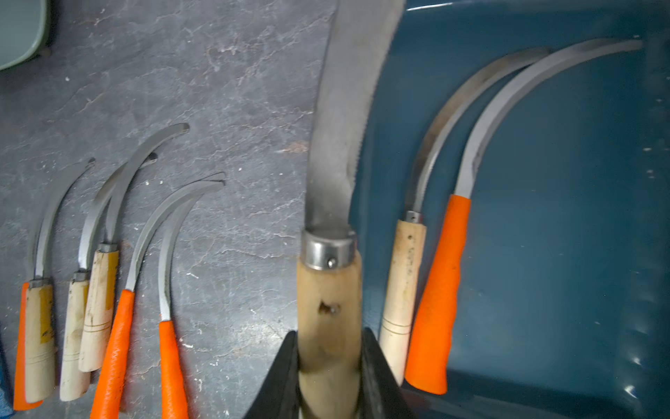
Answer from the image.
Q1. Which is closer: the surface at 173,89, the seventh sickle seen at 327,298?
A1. seventh sickle seen at 327,298

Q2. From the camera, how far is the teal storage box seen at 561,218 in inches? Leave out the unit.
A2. 7.1

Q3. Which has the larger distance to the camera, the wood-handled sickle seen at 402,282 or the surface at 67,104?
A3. surface at 67,104

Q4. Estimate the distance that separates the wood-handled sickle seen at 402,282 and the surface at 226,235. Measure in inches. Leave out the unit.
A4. 7.2

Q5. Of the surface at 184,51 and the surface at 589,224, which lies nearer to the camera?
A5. surface at 589,224

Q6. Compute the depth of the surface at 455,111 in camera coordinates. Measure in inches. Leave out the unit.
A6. 7.5

